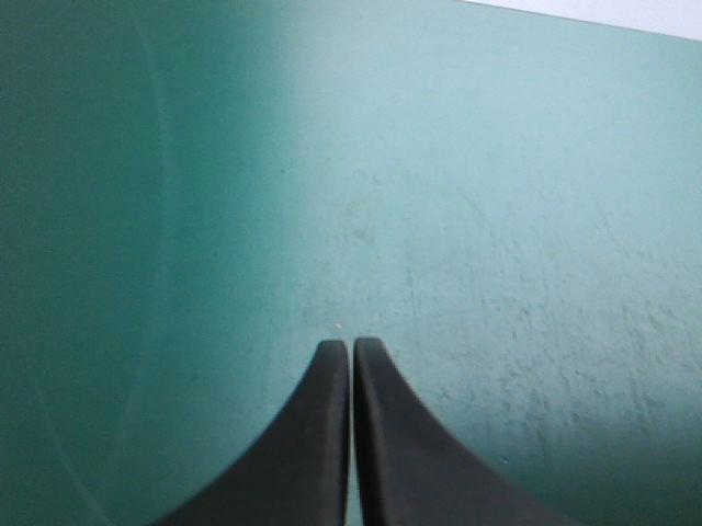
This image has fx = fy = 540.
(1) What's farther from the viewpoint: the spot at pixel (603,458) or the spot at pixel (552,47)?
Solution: spot at pixel (552,47)
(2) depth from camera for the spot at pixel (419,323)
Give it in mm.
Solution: 348
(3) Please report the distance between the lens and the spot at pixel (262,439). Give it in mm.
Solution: 78
